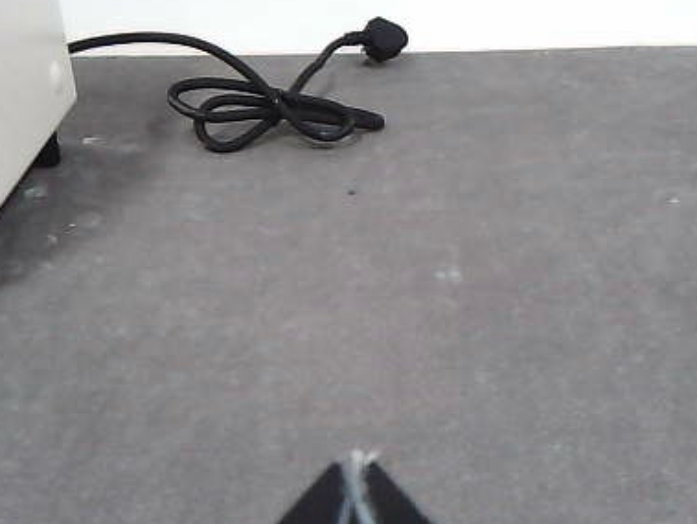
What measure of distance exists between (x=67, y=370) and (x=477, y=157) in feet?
1.018

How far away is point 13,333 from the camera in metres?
0.368

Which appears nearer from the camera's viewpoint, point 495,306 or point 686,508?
point 686,508

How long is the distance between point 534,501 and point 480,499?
1.8 centimetres

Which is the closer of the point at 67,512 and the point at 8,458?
the point at 67,512

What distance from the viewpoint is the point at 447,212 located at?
47.9 cm

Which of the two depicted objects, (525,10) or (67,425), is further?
(525,10)

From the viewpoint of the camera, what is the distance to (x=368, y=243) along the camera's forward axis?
44.7 cm

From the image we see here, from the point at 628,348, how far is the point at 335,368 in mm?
130

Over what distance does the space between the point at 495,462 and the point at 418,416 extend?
0.037 m

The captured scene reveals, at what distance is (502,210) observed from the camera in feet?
1.580

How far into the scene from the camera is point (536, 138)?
57.7 cm

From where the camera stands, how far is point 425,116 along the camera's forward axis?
0.617 meters

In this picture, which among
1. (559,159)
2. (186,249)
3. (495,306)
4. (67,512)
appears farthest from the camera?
(559,159)

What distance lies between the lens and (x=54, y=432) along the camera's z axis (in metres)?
0.312

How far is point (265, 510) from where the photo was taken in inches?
10.96

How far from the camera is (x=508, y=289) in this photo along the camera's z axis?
15.95 inches

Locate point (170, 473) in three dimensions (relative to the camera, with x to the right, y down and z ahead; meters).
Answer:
(-0.064, 0.076, 0.293)

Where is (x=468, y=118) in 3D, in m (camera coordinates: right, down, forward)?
(0.087, -0.104, 0.613)

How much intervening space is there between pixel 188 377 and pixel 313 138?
10.71 inches

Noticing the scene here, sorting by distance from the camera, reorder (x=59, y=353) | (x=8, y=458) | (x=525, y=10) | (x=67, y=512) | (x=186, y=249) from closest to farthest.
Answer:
(x=67, y=512), (x=8, y=458), (x=59, y=353), (x=186, y=249), (x=525, y=10)

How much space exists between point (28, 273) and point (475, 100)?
36.8cm

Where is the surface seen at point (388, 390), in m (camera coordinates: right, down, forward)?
(0.017, 0.053, 0.336)
